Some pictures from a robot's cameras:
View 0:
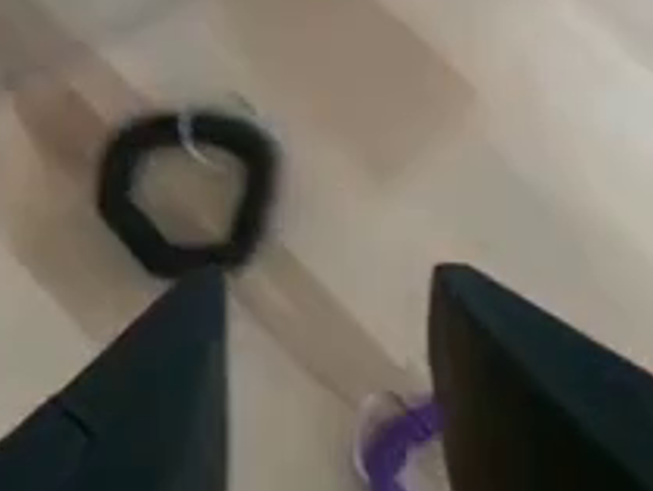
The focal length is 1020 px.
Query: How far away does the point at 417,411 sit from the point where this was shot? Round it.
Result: about 28 centimeters
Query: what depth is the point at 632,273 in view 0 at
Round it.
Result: about 30 centimeters
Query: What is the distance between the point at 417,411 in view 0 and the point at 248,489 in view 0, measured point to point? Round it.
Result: about 5 centimeters
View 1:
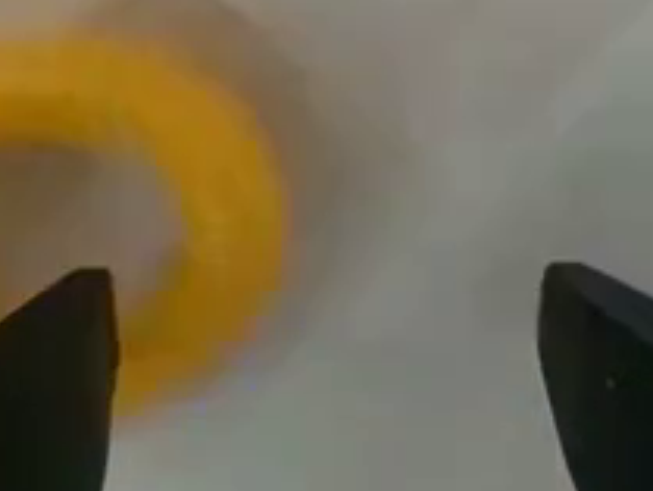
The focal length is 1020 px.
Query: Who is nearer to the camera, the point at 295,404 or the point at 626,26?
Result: the point at 626,26
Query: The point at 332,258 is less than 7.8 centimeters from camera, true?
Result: no
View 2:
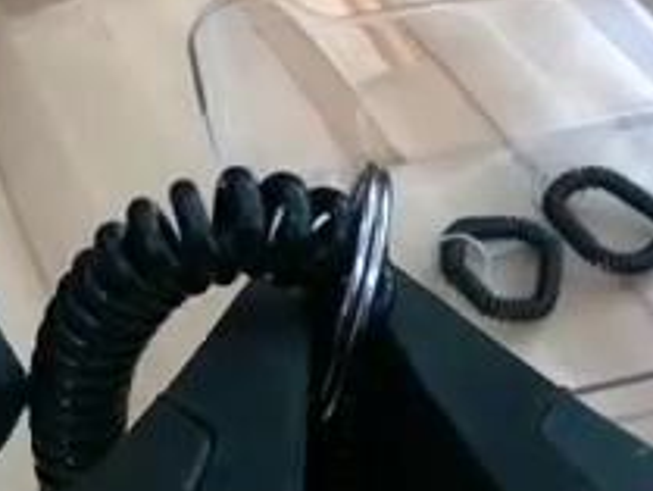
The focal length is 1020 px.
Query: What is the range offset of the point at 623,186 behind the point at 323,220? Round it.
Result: about 35 centimeters
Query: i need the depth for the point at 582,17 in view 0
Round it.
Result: about 31 centimeters
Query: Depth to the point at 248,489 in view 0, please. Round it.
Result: about 27 centimeters
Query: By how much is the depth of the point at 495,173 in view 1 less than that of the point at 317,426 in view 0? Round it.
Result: 16 centimeters
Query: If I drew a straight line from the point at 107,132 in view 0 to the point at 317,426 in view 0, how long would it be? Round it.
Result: about 10 centimeters
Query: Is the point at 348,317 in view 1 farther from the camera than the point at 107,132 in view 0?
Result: no
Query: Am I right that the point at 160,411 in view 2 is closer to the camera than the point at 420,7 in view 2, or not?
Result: yes
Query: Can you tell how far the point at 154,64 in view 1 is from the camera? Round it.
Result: about 10 centimeters
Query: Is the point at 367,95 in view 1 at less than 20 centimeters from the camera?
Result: yes
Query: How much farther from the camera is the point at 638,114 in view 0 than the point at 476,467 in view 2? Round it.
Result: 24 centimeters
